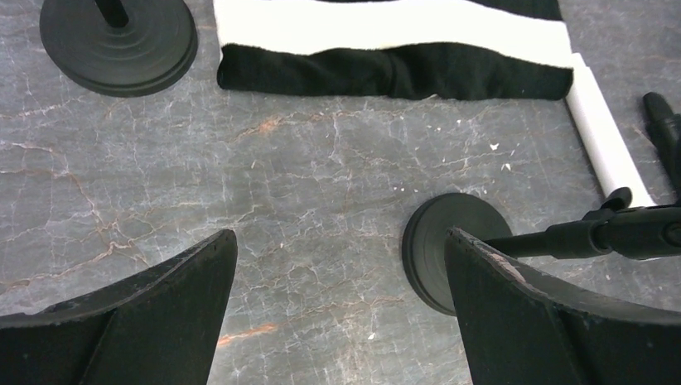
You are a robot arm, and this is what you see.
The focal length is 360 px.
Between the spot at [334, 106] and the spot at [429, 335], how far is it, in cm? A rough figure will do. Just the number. 22
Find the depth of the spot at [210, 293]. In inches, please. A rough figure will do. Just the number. 5
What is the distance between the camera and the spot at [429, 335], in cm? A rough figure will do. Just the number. 31
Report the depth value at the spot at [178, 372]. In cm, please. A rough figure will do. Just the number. 10
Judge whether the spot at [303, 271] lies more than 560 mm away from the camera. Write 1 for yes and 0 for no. 0
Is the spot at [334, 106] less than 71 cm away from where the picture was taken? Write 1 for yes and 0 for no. 1
